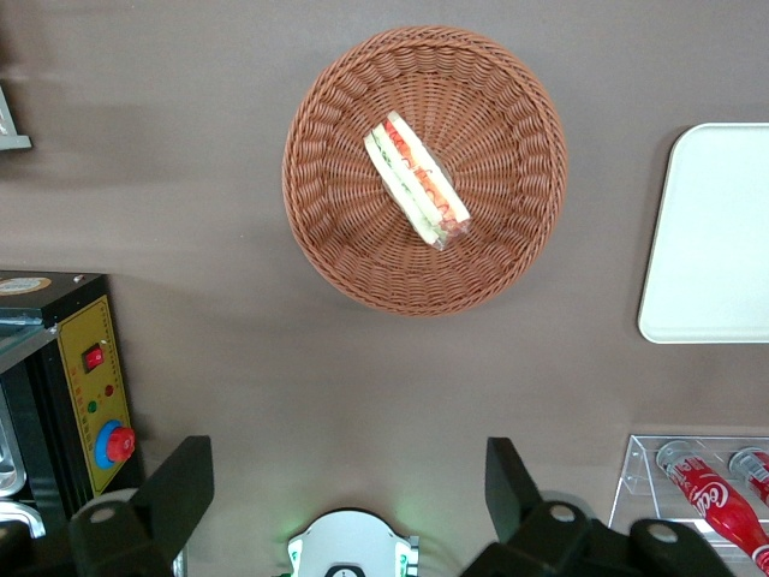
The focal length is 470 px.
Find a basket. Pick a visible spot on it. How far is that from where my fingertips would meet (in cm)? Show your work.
Where the fingertips would meet: pixel (353, 444), depth ≈ 16.3 cm
Basket: pixel (478, 108), depth ≈ 49.3 cm
Ahead = object depth − fingertip depth = 49.3 − 16.3 = 33.0 cm
Right of the fingertips ≈ 10.9 cm
Down from the fingertips ≈ -25.0 cm
Straight-line distance = √(ahead² + right² + down²) = √(33.0² + 10.9² + (-25.0)²) = 42.8 cm
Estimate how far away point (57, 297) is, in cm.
48.9
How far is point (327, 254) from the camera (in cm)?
51.6
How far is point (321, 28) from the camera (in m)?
0.479
